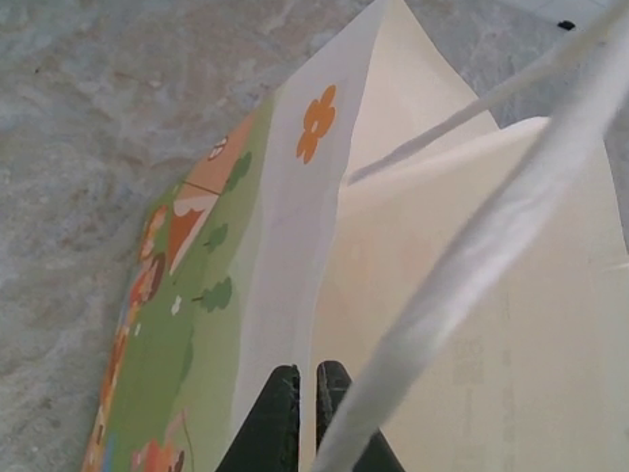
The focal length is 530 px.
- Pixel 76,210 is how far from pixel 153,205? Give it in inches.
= 2.0
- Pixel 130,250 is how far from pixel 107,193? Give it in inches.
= 1.7
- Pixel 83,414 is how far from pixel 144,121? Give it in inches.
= 8.1
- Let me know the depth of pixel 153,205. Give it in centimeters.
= 36.8
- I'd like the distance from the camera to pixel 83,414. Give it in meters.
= 0.331
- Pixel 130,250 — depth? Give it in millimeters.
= 366
